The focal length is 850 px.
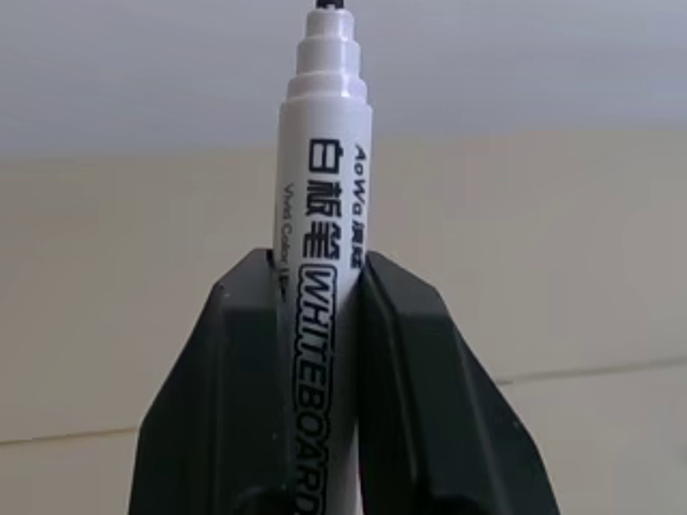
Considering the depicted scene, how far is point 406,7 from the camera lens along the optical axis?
106.9 cm

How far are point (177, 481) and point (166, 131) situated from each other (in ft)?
3.191

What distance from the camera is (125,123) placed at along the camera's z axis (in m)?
0.998

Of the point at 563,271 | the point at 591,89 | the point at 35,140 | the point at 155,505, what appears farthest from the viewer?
the point at 591,89

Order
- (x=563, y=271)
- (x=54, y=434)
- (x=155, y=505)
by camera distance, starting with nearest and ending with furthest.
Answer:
1. (x=155, y=505)
2. (x=54, y=434)
3. (x=563, y=271)

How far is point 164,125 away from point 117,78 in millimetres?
81

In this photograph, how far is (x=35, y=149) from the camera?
3.185ft

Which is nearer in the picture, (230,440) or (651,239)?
(230,440)

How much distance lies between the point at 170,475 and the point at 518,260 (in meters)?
0.659

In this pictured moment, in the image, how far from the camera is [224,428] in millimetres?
85

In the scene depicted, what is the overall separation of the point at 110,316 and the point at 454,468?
1.724ft

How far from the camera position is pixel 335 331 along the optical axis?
0.120 metres

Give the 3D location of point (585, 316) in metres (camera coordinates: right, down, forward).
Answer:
(0.169, 0.041, 0.627)

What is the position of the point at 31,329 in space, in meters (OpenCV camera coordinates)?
(-0.213, 0.049, 0.558)

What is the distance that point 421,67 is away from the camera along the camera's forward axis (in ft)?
3.616

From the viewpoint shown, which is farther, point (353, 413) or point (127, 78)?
point (127, 78)

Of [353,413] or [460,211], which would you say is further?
[460,211]

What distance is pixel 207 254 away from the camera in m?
0.698

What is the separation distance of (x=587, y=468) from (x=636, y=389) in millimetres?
100

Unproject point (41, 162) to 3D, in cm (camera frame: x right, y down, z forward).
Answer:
(-34.5, -11.0, 93.2)

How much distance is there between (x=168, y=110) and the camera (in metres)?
1.010

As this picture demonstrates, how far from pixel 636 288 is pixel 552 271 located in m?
0.063

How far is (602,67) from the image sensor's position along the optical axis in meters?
1.188
